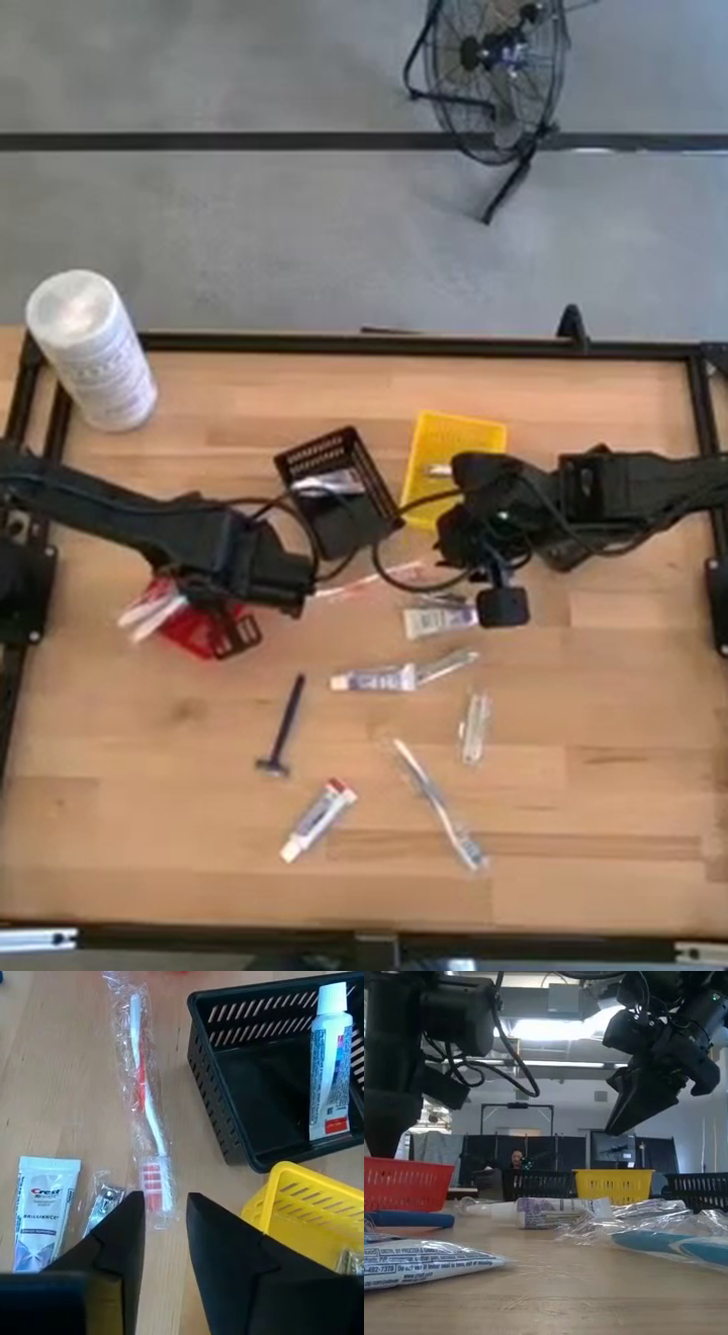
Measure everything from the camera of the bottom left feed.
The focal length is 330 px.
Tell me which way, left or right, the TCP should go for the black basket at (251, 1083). Right.
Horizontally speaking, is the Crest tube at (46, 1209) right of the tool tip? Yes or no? No.
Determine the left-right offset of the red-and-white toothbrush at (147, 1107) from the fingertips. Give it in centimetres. Left by 0.5 cm.
